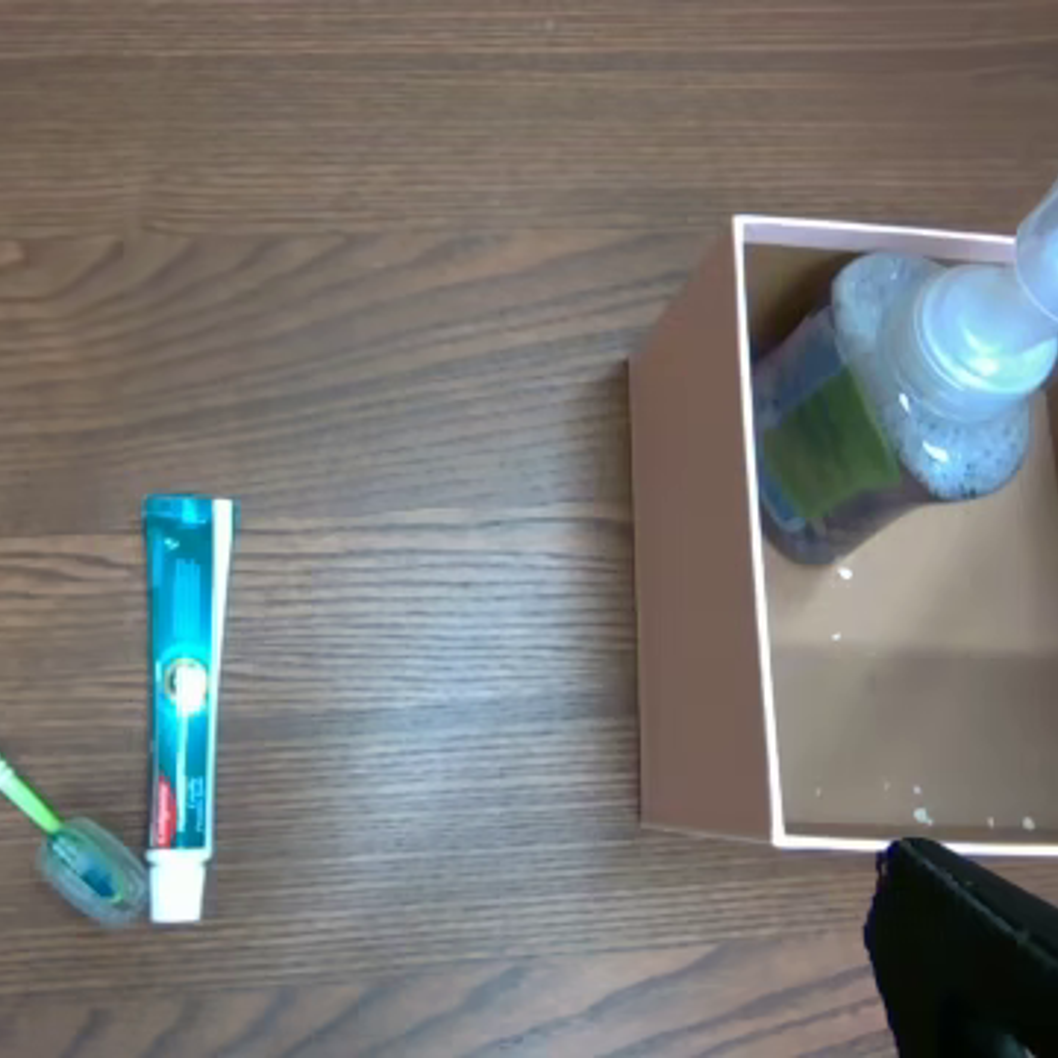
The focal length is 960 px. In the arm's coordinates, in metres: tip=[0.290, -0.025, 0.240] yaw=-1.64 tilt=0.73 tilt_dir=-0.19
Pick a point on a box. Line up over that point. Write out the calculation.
Box: pixel (1035, 686)
Going straight down, the gripper lands at: (331, 818)
Error right in the image ~ 0.273 m
Error up in the image ~ 0.050 m
Image right, in the arm's axes = (cos(yaw), sin(yaw)) = (cos(-1.64), sin(-1.64)) = (-0.069, -0.998)
Image up, in the arm's axes = (-sin(yaw), cos(yaw)) = (0.998, -0.069)
Move = error right * image right + error up * image up = 0.273 * (-0.069, -0.998) + 0.050 * (0.998, -0.069) = (0.031, -0.276) m
Goal = tip + move = (0.290, -0.025) + (0.031, -0.276) = (0.321, -0.301) m
Distance to move = sqrt(0.031**2 + (-0.276)**2) = 0.278 m
Lined up before moving (within 0.02 m)? 0.278 >= 0.02, so no
